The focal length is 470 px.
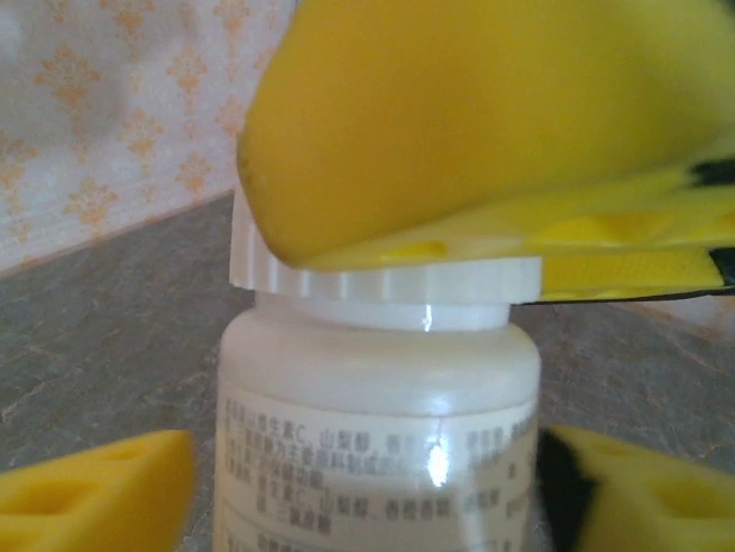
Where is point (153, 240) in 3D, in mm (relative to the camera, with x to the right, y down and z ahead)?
(-236, -39, 508)

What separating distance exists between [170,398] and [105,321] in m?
0.110

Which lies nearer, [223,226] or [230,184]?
[223,226]

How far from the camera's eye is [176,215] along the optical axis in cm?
56.7

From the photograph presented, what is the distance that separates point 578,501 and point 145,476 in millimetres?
66

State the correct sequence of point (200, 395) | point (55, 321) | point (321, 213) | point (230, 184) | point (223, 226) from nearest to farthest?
point (321, 213), point (200, 395), point (55, 321), point (223, 226), point (230, 184)

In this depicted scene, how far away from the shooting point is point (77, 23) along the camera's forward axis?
41.0cm

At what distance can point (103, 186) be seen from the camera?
0.490 metres

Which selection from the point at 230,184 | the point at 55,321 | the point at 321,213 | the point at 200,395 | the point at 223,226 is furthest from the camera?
the point at 230,184

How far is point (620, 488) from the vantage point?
0.064 m

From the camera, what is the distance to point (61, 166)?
442 millimetres

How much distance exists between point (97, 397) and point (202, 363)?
7.5cm

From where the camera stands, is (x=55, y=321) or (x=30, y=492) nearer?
(x=30, y=492)

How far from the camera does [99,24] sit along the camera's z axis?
1.401ft

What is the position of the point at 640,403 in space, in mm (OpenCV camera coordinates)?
(237, 110, 407)

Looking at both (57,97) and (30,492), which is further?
(57,97)

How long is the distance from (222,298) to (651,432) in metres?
0.385

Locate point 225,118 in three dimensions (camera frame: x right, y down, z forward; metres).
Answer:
(-0.188, -0.208, 0.611)

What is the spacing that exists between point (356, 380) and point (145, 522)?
0.045m

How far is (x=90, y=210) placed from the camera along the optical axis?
0.485 m

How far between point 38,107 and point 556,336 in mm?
533

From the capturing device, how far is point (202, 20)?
1.722ft

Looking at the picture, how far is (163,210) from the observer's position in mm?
570
